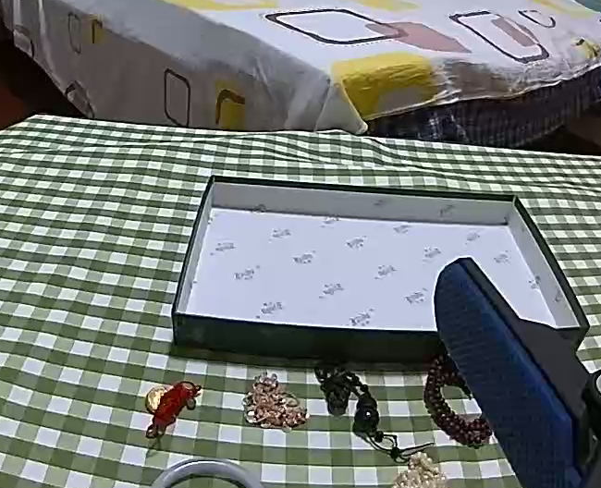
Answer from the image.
<question>Find the difference in distance from the camera, the spot at pixel (116, 100) versus the spot at pixel (171, 383). (Unit: centimeters)</question>
<answer>93.1 cm</answer>
<question>What is the distance between the spot at pixel (398, 21) and the spot at pixel (116, 100), measured point to point? (Unit: centimeters)</question>
<answer>71.1 cm</answer>
<question>Farther one, the spot at pixel (80, 143) or the spot at pixel (312, 199)?</question>
<answer>The spot at pixel (80, 143)</answer>
<question>Report the depth value at the spot at pixel (398, 21). (Unit: centimeters)</question>
<answer>112.9 cm</answer>
<question>Need depth of the spot at pixel (548, 258) from the camera. (Unit: centimeters)</question>
<answer>51.3 cm</answer>
<question>In this picture, how far from the camera is the spot at pixel (493, 446)? (Unit: centimeters)</question>
<answer>37.5 cm</answer>
<question>How far apart, point to point, are the spot at pixel (493, 446) and the spot at pixel (171, 383)? (Unit: centimeters)</question>
<answer>23.4 cm</answer>
